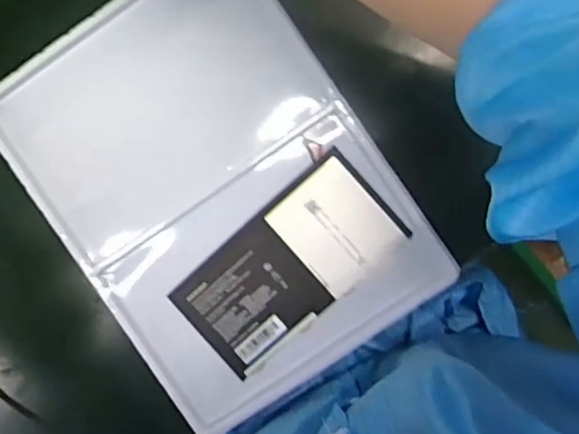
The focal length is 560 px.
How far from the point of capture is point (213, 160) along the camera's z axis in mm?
439

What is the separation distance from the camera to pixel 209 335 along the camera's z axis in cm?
43.6

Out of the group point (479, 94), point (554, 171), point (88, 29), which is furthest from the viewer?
point (88, 29)

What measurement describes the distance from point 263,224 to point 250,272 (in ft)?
0.128

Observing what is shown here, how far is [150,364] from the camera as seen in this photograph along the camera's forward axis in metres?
0.427

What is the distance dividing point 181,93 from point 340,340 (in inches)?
9.05

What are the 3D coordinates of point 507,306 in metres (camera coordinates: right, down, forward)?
(0.208, 0.088, 0.564)

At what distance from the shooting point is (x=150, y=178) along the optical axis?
43.7cm

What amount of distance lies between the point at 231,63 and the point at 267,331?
0.209m

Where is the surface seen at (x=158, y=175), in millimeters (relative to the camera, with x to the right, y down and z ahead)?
(-105, -32, 438)

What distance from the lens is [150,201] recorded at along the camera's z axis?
436 millimetres

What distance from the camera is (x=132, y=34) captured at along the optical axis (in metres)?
0.429

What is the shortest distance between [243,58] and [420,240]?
194 millimetres

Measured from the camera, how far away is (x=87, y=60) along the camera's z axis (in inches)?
16.78

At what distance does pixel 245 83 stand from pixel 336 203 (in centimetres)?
11.6

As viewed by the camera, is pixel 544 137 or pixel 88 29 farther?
pixel 88 29

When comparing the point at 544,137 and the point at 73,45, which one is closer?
the point at 544,137

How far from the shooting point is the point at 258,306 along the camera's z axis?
43.7 centimetres

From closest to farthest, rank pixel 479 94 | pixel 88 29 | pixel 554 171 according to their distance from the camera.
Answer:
pixel 554 171
pixel 479 94
pixel 88 29

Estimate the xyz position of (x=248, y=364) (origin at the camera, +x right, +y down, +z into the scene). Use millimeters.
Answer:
(-33, 117, 437)

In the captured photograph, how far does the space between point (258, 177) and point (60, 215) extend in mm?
157

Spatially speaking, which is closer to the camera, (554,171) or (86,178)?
(554,171)

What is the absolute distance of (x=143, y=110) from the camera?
43.6 cm
